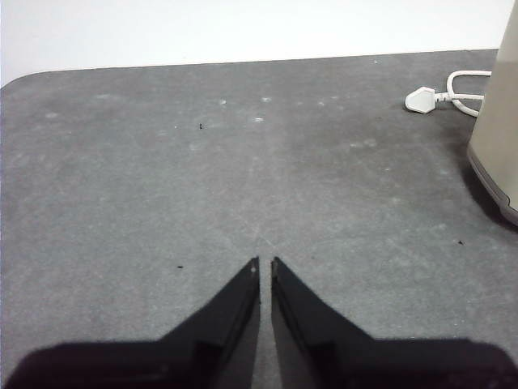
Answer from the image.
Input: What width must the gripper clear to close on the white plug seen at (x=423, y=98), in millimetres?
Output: 38 millimetres
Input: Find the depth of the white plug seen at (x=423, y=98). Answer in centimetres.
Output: 48.9 centimetres
